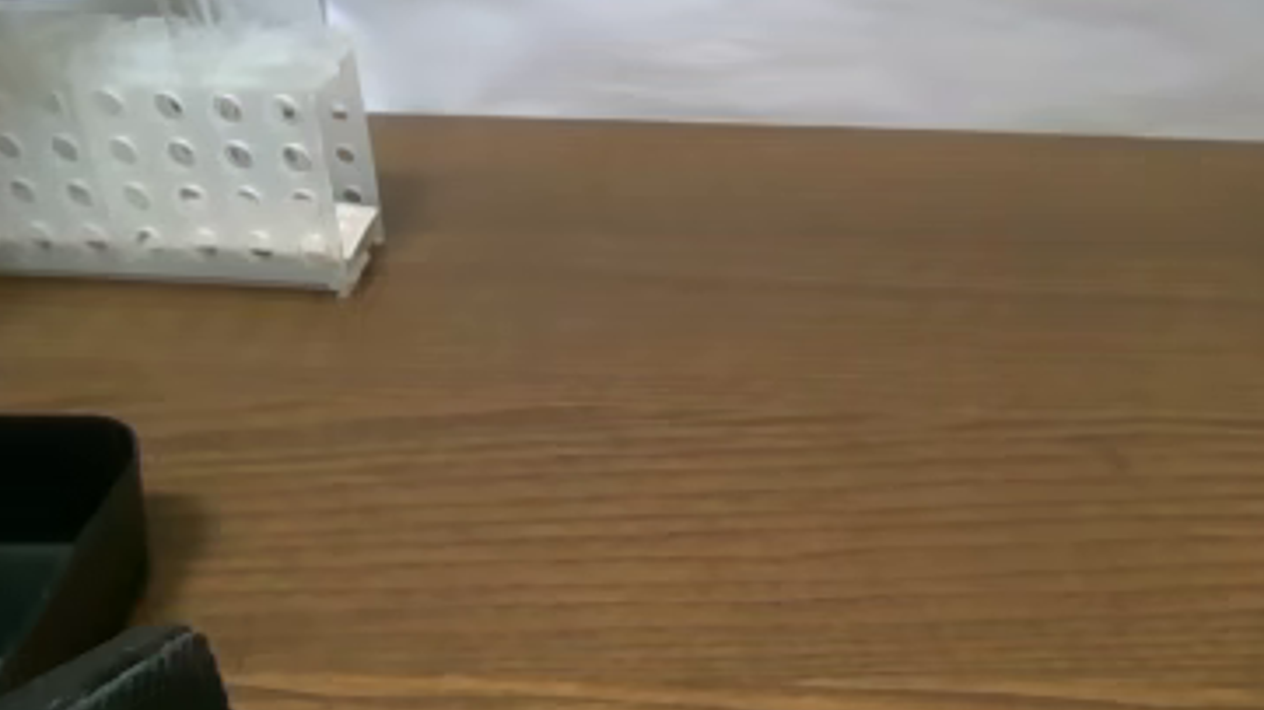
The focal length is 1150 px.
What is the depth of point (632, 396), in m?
0.414
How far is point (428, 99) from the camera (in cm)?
61.6
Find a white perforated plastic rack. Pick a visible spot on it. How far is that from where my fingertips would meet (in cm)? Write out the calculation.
Where the fingertips would meet: at (778, 695), depth ≈ 9.9 cm
White perforated plastic rack: at (92, 145), depth ≈ 42.9 cm
Ahead = object depth - fingertip depth = 42.9 - 9.9 = 33.0 cm
Right of the fingertips ≈ -25.7 cm
Down from the fingertips ≈ -10.5 cm
Total distance = sqrt(ahead^2 + right^2 + down^2) = sqrt(33.0^2 + (-25.7)^2 + (-10.5)^2) = 43.1 cm
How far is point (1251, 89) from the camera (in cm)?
61.6
